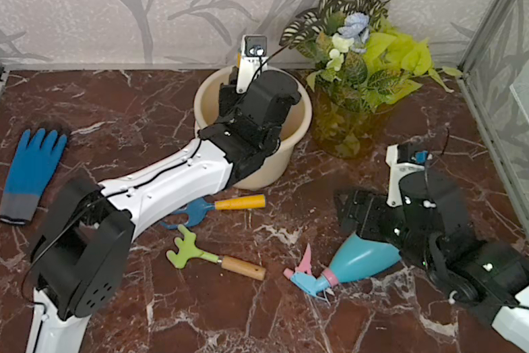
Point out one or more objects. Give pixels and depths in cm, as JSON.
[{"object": "green rake wooden handle", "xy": [187, 248], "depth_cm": 92.9}, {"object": "blue gardening glove", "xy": [34, 162], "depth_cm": 104.5}, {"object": "green potted plant glass vase", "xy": [362, 65], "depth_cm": 93.8}]
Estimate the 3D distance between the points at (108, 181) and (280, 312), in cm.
47.4
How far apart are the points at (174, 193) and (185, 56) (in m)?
0.721
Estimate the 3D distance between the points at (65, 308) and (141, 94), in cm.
70.7
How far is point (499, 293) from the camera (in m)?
0.519
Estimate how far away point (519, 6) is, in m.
1.080
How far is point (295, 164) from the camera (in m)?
1.055
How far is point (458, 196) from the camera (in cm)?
56.8
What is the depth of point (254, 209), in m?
0.984
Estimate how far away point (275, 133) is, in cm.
70.7
